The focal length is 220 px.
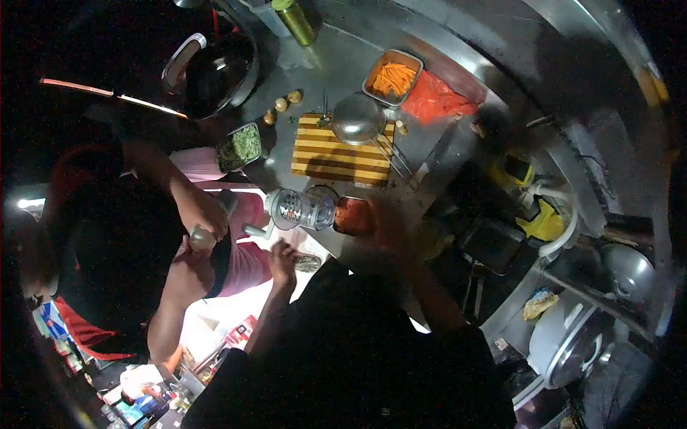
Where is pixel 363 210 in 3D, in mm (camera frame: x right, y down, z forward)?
(29, 3, 589)

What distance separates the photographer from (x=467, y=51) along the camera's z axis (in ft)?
1.333

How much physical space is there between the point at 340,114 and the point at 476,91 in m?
0.413

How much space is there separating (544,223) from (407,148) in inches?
23.49

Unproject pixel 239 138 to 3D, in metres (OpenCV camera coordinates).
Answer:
(-0.374, -0.233, 0.633)

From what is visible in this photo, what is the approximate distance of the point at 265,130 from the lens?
687 millimetres

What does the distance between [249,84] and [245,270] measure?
741 mm

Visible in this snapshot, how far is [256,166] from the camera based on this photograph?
70.6cm

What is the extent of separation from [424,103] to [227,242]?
77.5 cm

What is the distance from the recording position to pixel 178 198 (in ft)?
1.426

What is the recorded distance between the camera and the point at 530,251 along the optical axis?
0.653 meters

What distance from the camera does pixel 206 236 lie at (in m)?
0.461

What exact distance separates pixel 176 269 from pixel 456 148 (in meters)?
0.824

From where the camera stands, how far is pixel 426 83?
55.0 centimetres

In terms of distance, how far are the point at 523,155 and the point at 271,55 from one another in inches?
37.92

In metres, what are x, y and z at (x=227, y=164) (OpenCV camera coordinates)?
(-0.413, -0.150, 0.634)

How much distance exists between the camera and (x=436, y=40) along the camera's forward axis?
0.437m

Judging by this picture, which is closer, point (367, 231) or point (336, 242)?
point (367, 231)

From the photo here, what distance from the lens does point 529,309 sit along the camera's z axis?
0.606 metres
